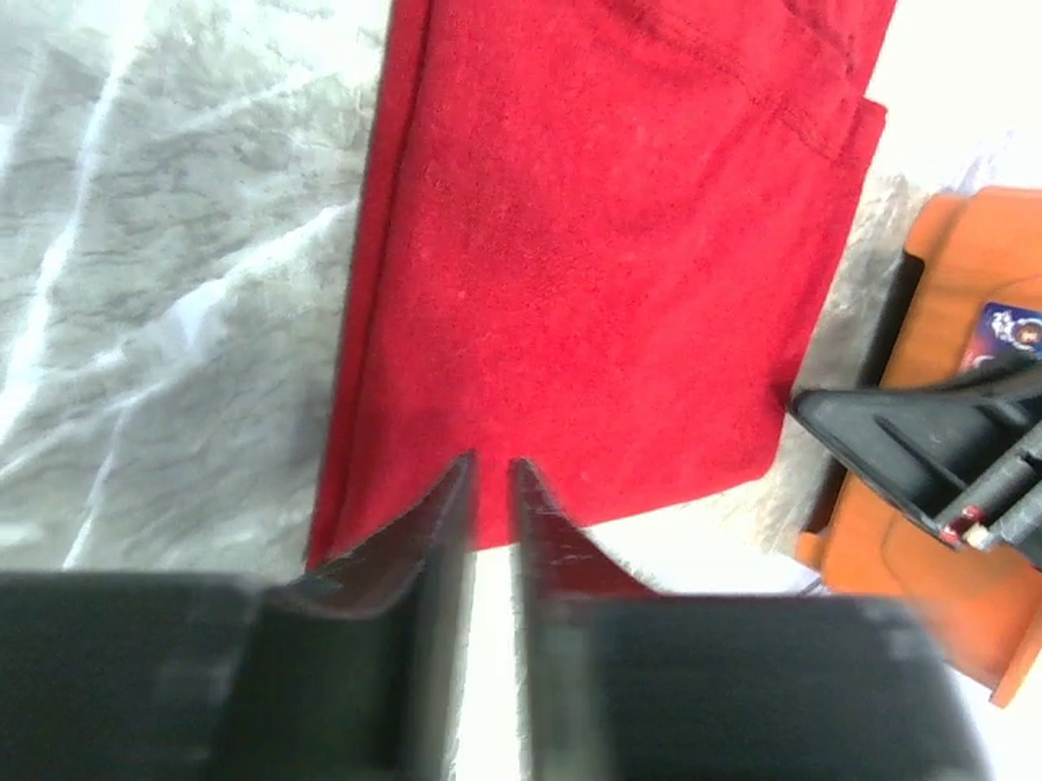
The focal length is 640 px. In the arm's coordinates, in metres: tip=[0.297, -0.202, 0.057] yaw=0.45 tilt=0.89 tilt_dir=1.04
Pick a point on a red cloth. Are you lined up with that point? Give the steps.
Red cloth: at (612, 186)
Going straight down, the gripper lands at: (404, 420)
Offset right in the picture ≈ 0.081 m
Offset up in the picture ≈ 0.054 m
Picture right, in the arm's axes = (cos(yaw), sin(yaw)) = (cos(0.45), sin(0.45)) = (0.900, 0.435)
Picture up, in the arm's axes = (-sin(yaw), cos(yaw)) = (-0.435, 0.900)
Move = offset right × picture right + offset up × picture up = 0.081 × (0.900, 0.435) + 0.054 × (-0.435, 0.900) = (0.049, 0.084) m
Target = tip + move = (0.297, -0.202) + (0.049, 0.084) = (0.346, -0.118) m
Length of the move = √(0.049² + 0.084²) = 0.097 m
Lined up (within 0.02 m)? 0.097 ≥ 0.02, so no
